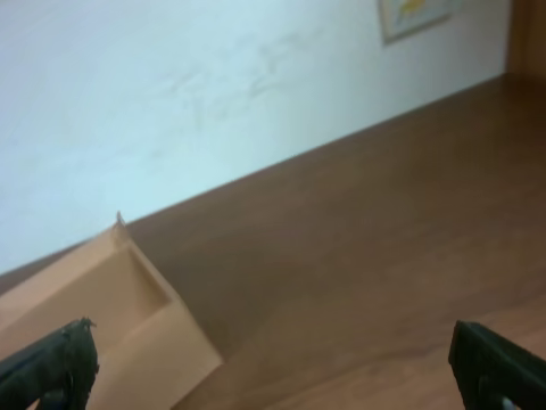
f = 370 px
> From where this photo was taken, how far away is the spot at pixel (229, 331)?
400 millimeters
> Give the depth of the spot at pixel (96, 145) relative to the camera.
581 millimeters
> What is the depth value of the spot at pixel (476, 259)?
374 millimeters
> Camera distance of the spot at pixel (184, 263)?
520 millimeters
> Is the spot at pixel (254, 306) nearer than 200 millimeters to the camera or not?
no
